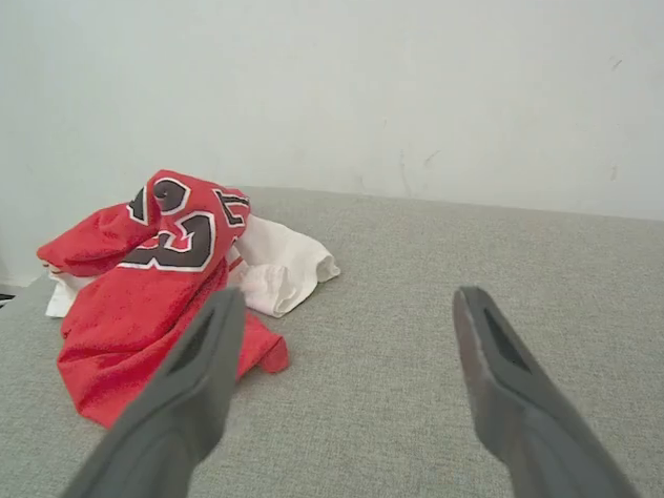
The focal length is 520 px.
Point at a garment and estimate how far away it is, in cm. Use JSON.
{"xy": [152, 244], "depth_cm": 32.9}
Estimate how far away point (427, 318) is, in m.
0.347
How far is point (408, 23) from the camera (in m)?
0.601
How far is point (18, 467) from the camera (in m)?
0.270
